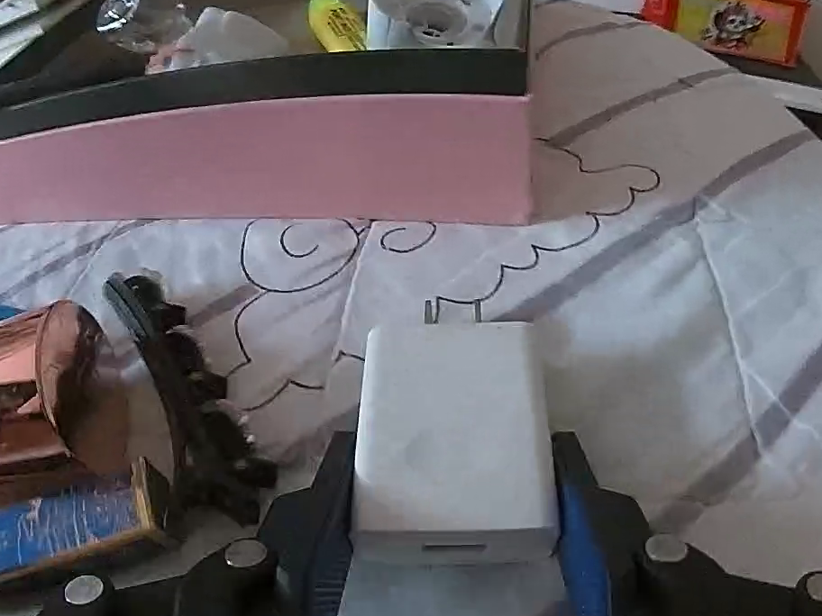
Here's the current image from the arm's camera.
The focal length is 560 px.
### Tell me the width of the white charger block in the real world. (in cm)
~3.6 cm

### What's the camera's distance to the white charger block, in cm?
~10.2 cm

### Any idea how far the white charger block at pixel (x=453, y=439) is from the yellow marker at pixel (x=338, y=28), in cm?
~23.2 cm

